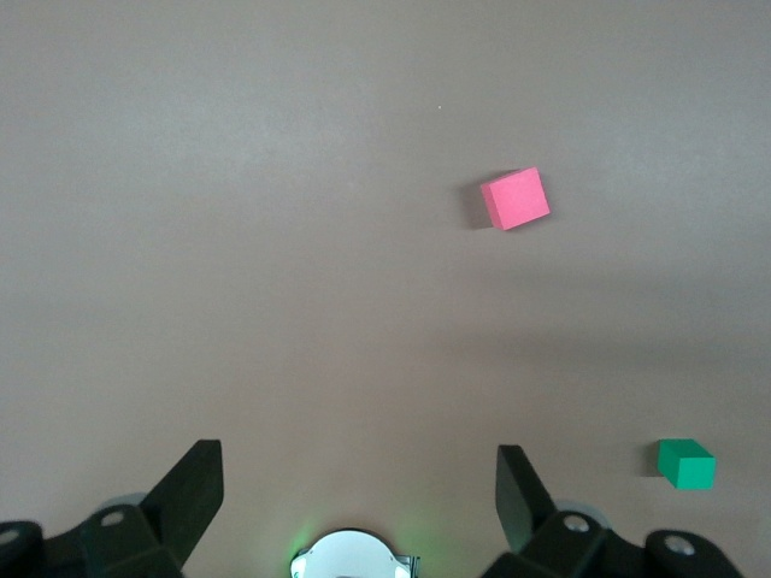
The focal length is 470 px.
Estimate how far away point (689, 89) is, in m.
0.59
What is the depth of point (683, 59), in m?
0.58
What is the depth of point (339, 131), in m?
0.61
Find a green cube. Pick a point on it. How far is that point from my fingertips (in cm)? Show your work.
Where the fingertips would meet: at (359, 470), depth ≈ 16.4 cm
Green cube: at (687, 464), depth ≈ 63.8 cm
Ahead = object depth - fingertip depth = 63.8 - 16.4 = 47.4 cm
Right of the fingertips ≈ 42.1 cm
Down from the fingertips ≈ 17.2 cm
Total distance = √(ahead² + right² + down²) = √(47.4² + 42.1² + 17.2²) = 65.7 cm
